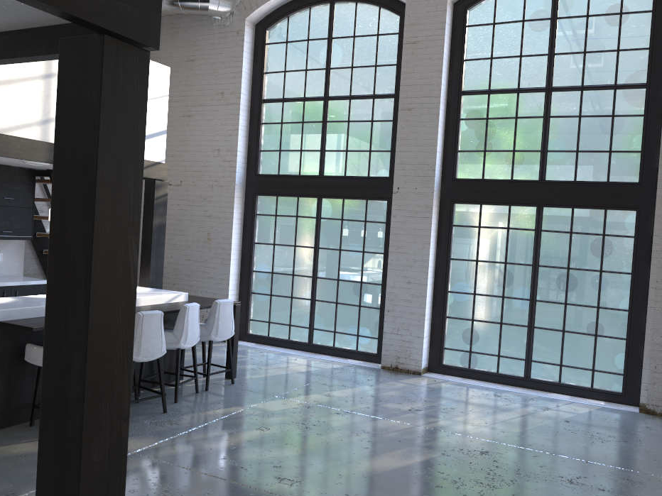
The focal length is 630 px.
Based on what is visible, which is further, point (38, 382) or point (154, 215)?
point (154, 215)

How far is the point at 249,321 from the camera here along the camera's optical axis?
373 inches

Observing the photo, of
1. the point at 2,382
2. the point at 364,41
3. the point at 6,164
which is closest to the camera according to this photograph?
the point at 2,382

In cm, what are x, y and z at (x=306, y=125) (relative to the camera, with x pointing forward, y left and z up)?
(906, 35, 177)

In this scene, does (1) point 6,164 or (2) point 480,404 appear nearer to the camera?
(2) point 480,404

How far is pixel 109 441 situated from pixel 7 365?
3.94m

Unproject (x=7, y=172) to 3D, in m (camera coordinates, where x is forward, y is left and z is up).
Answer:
(7.70, 3.95, 0.93)

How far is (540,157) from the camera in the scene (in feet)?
24.9

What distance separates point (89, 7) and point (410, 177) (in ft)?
22.1

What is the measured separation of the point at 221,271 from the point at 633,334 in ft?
18.2

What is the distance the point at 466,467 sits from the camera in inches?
190

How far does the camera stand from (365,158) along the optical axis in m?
8.63

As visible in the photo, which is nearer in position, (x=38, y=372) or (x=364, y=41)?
(x=38, y=372)

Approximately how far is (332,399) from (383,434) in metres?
1.11

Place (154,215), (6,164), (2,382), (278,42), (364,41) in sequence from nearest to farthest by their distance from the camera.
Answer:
1. (2,382)
2. (154,215)
3. (6,164)
4. (364,41)
5. (278,42)

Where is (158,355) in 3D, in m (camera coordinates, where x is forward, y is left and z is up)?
(5.58, 1.53, -0.95)

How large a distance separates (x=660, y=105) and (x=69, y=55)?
274 inches

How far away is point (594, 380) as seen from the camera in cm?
730

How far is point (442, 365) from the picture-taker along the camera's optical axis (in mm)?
8081

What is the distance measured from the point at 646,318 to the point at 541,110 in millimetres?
2701

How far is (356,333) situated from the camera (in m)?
8.69

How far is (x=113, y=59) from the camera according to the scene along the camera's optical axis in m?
1.56

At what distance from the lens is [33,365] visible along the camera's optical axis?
17.1 feet
